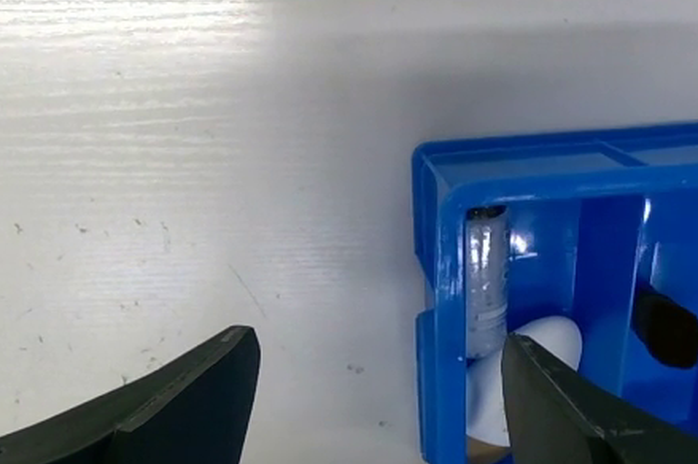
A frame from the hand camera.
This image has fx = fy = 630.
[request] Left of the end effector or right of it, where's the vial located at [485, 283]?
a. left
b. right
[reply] b. right
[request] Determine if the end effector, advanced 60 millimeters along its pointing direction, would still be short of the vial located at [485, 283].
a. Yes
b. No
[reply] a. Yes
